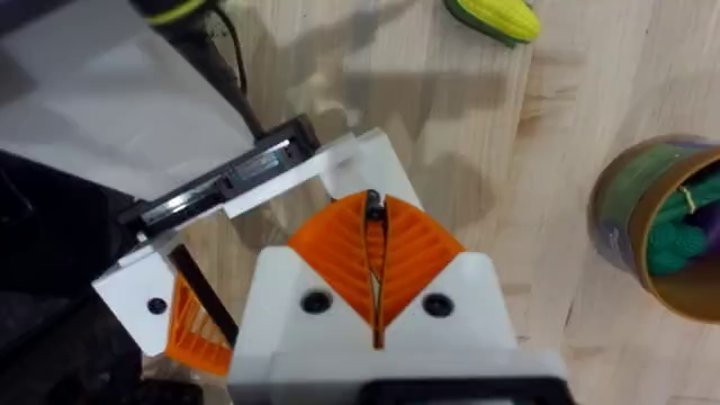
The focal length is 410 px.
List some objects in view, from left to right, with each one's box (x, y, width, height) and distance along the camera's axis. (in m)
brown cup: [590, 135, 130, 188], 0.324 m
green toy: [647, 176, 73, 100], 0.336 m

